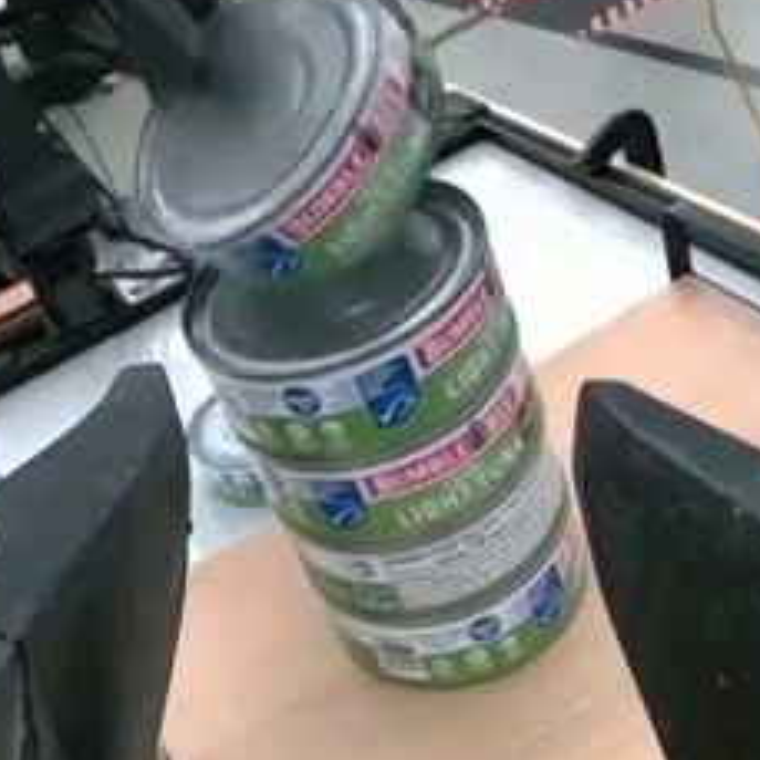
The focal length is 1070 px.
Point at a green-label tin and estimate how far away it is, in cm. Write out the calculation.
Pixel: (386, 506)
Endpoints: (287, 523), (543, 421)
Size in pixels = √((543 - 287)² + (523 - 421)²) = 276 px
Actual size ≈ 7.5 cm
Depth = focal length · actual size / size in pixels = 1070 · 7.5 / 276 = 29.1 cm
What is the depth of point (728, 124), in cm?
251.9
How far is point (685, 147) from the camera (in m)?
2.503
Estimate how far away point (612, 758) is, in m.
0.277
